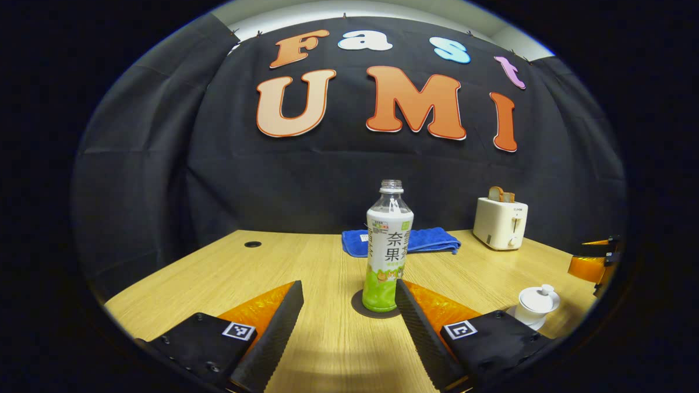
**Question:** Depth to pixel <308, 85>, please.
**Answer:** 55.8 cm.

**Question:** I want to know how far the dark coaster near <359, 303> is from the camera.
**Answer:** 26.1 cm.

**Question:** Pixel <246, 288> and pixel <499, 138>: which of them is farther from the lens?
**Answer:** Pixel <499, 138>.

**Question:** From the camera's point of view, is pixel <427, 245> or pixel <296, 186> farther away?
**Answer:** Pixel <296, 186>.

